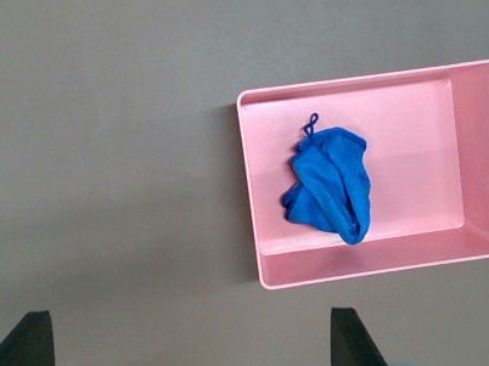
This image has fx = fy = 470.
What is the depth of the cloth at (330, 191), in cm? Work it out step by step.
Physical size ≈ 13.4 cm
Edge pixels: (317, 227), (352, 134)
Size in pixels = √((352 - 317)² + (227 - 134)²) = 99 px
Distance from the camera = focal length × physical size / size in pixels = 470 × 13.4 / 99 = 63.6 cm
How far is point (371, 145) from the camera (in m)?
0.654
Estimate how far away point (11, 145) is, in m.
0.640
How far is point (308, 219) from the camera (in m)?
0.634
